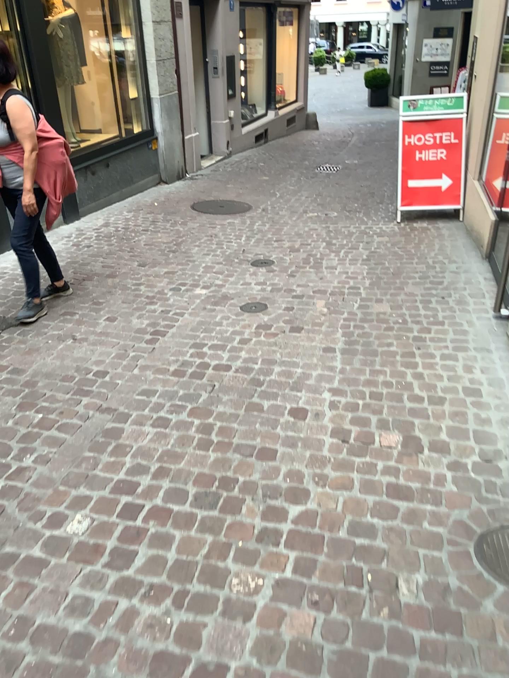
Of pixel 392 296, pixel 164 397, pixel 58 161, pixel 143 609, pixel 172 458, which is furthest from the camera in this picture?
pixel 392 296

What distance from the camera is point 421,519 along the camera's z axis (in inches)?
79.0

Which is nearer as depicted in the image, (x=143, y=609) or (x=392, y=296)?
(x=143, y=609)

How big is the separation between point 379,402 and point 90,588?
59.9 inches

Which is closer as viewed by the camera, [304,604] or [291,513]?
[304,604]

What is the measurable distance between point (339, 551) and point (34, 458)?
1.31m

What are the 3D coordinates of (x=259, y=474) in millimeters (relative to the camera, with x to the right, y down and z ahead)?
(26, 571, 2262)

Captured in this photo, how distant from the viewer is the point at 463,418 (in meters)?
2.55

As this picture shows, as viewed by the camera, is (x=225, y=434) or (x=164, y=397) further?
(x=164, y=397)

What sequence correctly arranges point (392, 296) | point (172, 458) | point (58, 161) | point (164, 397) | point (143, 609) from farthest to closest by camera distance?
point (392, 296)
point (58, 161)
point (164, 397)
point (172, 458)
point (143, 609)

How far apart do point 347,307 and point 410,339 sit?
0.59 m

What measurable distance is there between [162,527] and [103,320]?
1.93 meters

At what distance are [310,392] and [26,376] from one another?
150 cm

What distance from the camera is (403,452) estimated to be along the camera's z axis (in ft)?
7.71

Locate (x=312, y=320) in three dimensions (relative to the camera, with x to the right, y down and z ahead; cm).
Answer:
(38, -7, 357)

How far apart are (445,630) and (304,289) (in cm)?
272

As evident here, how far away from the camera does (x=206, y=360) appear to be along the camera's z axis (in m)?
3.14

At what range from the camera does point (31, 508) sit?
2096 millimetres

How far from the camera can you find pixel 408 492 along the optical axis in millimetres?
2135

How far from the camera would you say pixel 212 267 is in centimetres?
453

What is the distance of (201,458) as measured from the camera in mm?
2363

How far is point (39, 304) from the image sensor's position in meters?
3.84

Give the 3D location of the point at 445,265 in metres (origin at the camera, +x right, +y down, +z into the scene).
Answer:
(1.46, -0.51, 4.28)
